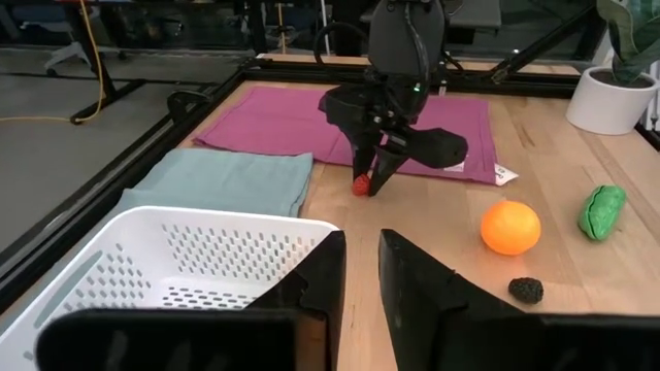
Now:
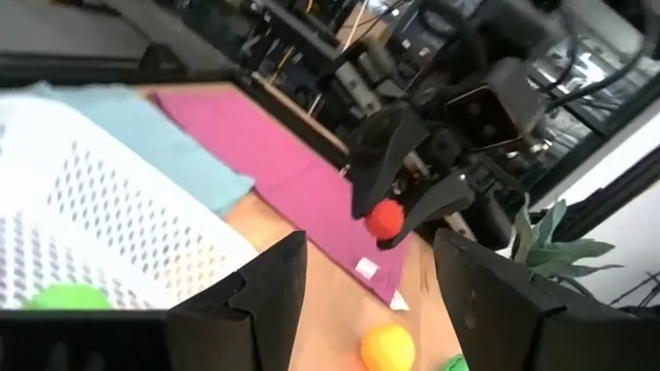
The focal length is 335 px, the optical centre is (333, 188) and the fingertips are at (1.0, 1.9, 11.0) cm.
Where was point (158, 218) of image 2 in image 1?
[250, 242]
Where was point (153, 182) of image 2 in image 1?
[227, 220]
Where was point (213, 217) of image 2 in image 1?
[284, 218]
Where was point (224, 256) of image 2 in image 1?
[312, 239]
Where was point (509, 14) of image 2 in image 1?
out of view
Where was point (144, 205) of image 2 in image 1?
[234, 238]
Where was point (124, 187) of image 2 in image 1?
[212, 234]
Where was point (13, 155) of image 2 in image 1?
[139, 255]
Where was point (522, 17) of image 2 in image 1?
out of view
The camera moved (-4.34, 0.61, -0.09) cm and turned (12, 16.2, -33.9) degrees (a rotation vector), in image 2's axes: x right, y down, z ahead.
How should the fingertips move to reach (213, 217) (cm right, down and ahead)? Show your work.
In image 1: (284, 218)
Lens distortion: small
Without the rotation = (284, 218) rotated by (-12, -16.2, 33.9) degrees = (151, 226)
Disparity in x = 151 - 213 = -62 px
Pixels from centre = 151 - 333 = -182 px
Depth = (focal length * move right - pixels from centre * move ahead) / disparity = (335 * (-4.34) - (-182) * (-0.09)) / (-62) = (-1453.9 - 16.38) / (-62) = -1470.28 / (-62) = 23.7 cm
Right of the camera = (x - centre x) * depth / focal length = (213 - 333) * 23.7 / 335 = -8.5 cm
Down from the camera = (y - centre y) * depth / focal length = (217 - 188) * 23.7 / 335 = 2.1 cm
Offset = (right, down, depth) - fingertips = (-8.5, 2.1, 23.7) - (1.0, 1.9, 11.0) = (-9.5, 0.2, 12.7) cm
Between the fingers? no
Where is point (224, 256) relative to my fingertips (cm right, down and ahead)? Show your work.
In image 1: (312, 239)
Lens distortion: small
Without the rotation = (312, 239) rotated by (-12, -16.2, 33.9) degrees = (163, 264)
Disparity in x = 163 - 224 = -61 px
Pixels from centre = 163 - 333 = -170 px
Depth = (focal length * move right - pixels from centre * move ahead) / disparity = (335 * (-4.34) - (-170) * (-0.09)) / (-61) = (-1453.9 - 15.3) / (-61) = -1469.2 / (-61) = 24.1 cm
Right of the camera = (x - centre x) * depth / focal length = (224 - 333) * 24.1 / 335 = -7.8 cm
Down from the camera = (y - centre y) * depth / focal length = (256 - 188) * 24.1 / 335 = 4.9 cm
Offset = (right, down, depth) - fingertips = (-7.8, 4.9, 24.1) - (1.0, 1.9, 11.0) = (-8.8, 3.0, 13.1) cm
Between the fingers? no
